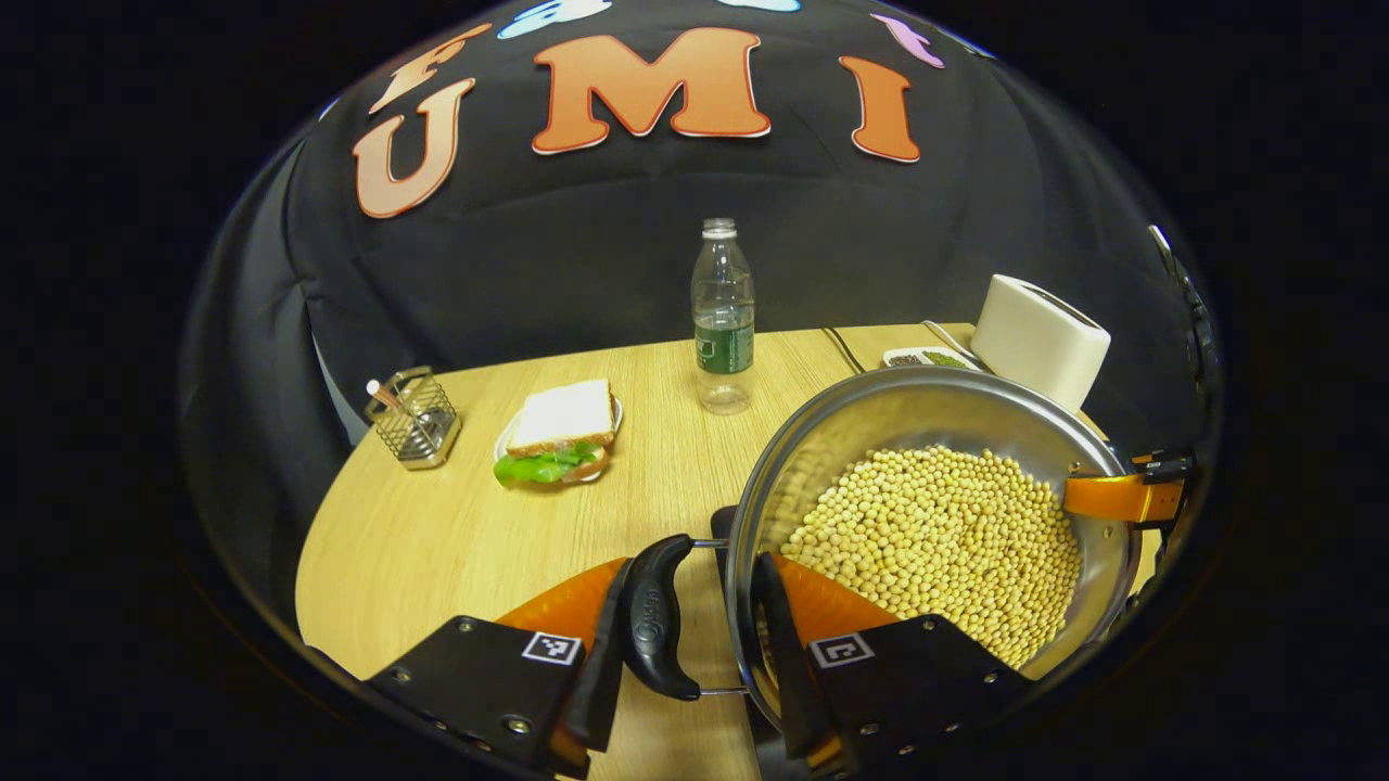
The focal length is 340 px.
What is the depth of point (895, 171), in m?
0.367
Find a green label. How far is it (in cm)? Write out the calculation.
Pixel: (721, 345)
Endpoints: (697, 349), (752, 349)
Apparent span = 752 − 697 = 55 px
Physical span ≈ 5.2 cm
Depth = focal length × physical span ÷ apparent span = 340 × 5.2 ÷ 55 = 32.1 cm
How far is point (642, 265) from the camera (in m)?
0.488
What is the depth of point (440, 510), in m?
0.258
